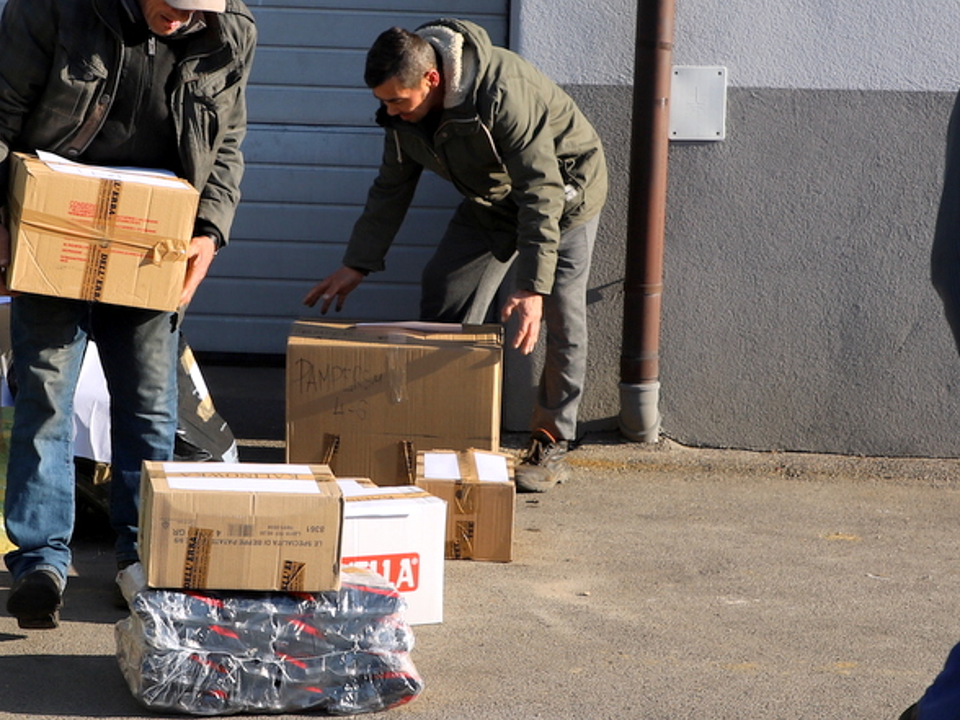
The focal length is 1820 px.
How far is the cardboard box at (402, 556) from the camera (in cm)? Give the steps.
Edge pixels: (412, 485), (412, 624)
Real size ≈ 35.4 cm
Size in the image = 624 − 485 = 139 px
Distance = focal length × real size ÷ size in the image = 1820 × 35.4 ÷ 139 = 463.5 cm
